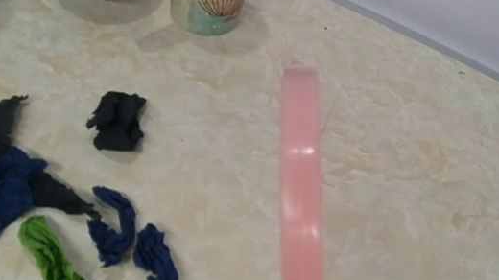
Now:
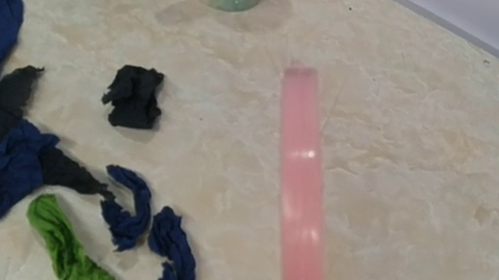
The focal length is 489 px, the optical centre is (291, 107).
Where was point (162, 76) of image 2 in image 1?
[144, 100]
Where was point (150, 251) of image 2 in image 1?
[135, 266]
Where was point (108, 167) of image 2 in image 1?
[94, 188]
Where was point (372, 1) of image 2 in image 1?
[347, 19]
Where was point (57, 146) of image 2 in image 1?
[45, 170]
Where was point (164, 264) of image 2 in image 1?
[149, 278]
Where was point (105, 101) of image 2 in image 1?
[89, 126]
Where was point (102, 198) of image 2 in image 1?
[88, 218]
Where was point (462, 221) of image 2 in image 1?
[438, 227]
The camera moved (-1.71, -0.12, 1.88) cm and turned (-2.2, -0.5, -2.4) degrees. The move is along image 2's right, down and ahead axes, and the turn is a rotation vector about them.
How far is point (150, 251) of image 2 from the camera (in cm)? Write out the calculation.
Same point in image 1: (135, 266)
Lens distortion: too large to triangulate
Depth by eye ≈ 32.0 cm
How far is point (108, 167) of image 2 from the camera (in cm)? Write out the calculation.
Same point in image 1: (94, 188)
Lens distortion: too large to triangulate
Depth by eye ≈ 34.1 cm
